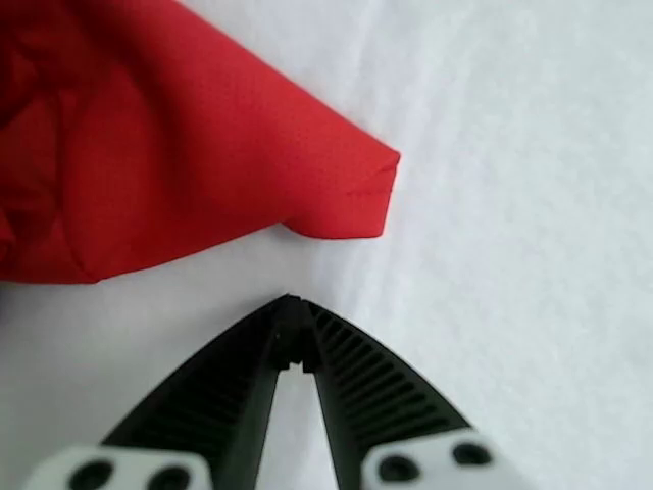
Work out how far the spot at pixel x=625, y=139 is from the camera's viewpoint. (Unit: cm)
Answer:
11.5
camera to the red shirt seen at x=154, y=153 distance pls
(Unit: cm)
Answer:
11.8
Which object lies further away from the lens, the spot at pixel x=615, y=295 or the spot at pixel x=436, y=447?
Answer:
spot at pixel x=615, y=295
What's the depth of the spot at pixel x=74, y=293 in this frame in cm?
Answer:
14.1
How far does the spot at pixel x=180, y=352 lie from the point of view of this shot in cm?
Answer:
14.2
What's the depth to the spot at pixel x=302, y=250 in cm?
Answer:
13.2
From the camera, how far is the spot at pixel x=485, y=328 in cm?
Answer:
12.7
